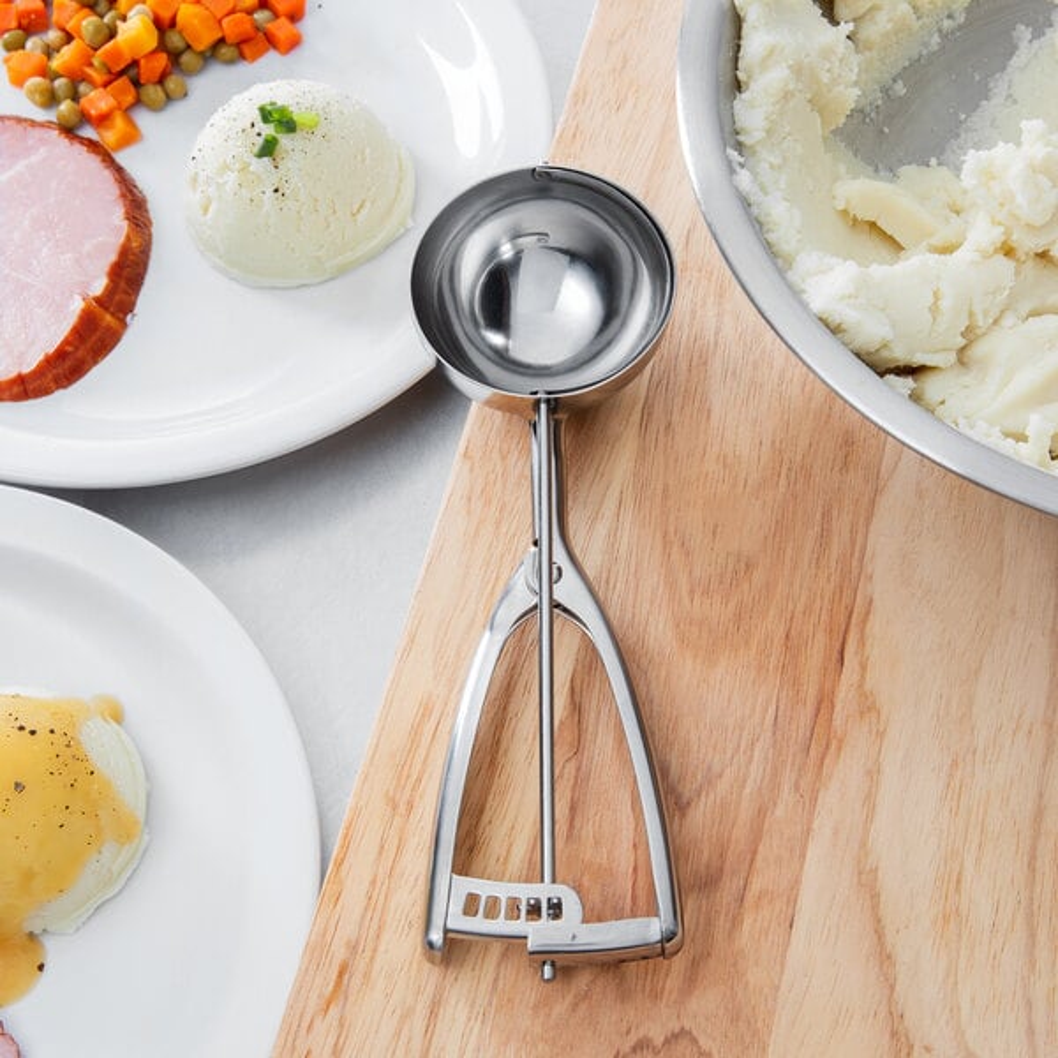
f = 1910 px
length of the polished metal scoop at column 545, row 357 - 20.6 centimetres
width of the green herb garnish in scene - 1.1 centimetres
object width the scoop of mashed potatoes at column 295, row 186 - 6.8 centimetres
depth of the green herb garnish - 56.1 centimetres
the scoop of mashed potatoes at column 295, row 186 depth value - 56.7 centimetres
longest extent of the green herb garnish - 2.1 centimetres
